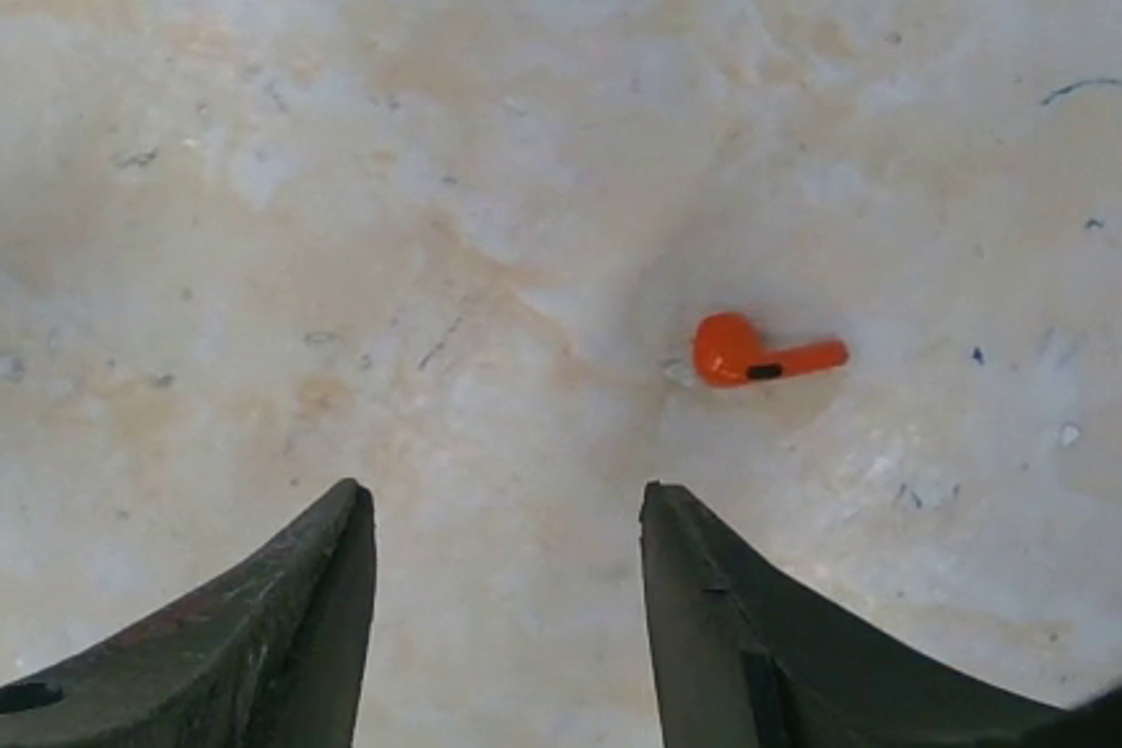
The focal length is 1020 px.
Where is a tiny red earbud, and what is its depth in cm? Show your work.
Pixel: (728, 351)
Edges: (694, 349), (847, 349)
Span in the image = 847 - 694 = 153 px
Physical span ~ 3.3 cm
Depth = focal length * physical span / span in the image = 1020 * 3.3 / 153 = 22.0 cm
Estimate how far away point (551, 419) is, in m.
0.237
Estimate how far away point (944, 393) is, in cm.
22.0
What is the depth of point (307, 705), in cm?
9.9
